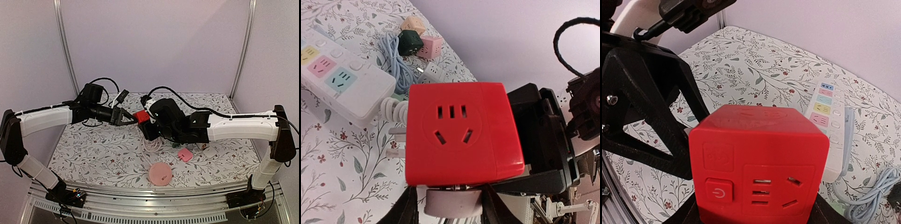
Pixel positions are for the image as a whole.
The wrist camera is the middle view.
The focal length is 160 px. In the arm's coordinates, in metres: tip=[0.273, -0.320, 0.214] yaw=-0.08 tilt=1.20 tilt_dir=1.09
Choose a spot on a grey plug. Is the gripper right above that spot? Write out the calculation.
Grey plug: pixel (453, 204)
Where the gripper would land: (449, 191)
Error right in the picture ~ -0.009 m (measured parallel to the ground, though from here the point appears right of the landing spot)
Error up in the picture ~ -0.009 m
Picture right, in the arm's axes = (cos(yaw), sin(yaw)) = (cos(-0.08), sin(-0.08)) = (0.997, -0.080)
Picture up, in the arm's axes = (-sin(yaw), cos(yaw)) = (0.080, 0.997)
Move = error right * picture right + error up * picture up = -0.009 * (0.997, -0.080) + (-0.009) * (0.080, 0.997) = (-0.010, -0.008) m
Target = tip + move = (0.273, -0.320) + (-0.010, -0.008) = (0.263, -0.328) m
Length of the move = sqrt((-0.010)**2 + (-0.008)**2) = 0.013 m
Lined up (within 0.02 m)? 0.013 < 0.02, so yes
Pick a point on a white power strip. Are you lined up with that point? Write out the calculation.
White power strip: pixel (338, 79)
Where the gripper would land: (449, 191)
Error right in the picture ~ -0.094 m
Error up in the picture ~ 0.118 m
Picture right, in the arm's axes = (cos(yaw), sin(yaw)) = (cos(-0.08), sin(-0.08)) = (0.997, -0.080)
Picture up, in the arm's axes = (-sin(yaw), cos(yaw)) = (0.080, 0.997)
Move = error right * picture right + error up * picture up = -0.094 * (0.997, -0.080) + 0.118 * (0.080, 0.997) = (-0.084, 0.125) m
Target = tip + move = (0.273, -0.320) + (-0.084, 0.125) = (0.189, -0.195) m
Length of the move = sqrt((-0.084)**2 + 0.125**2) = 0.151 m
Lined up (within 0.02 m)? 0.151 >= 0.02, so no
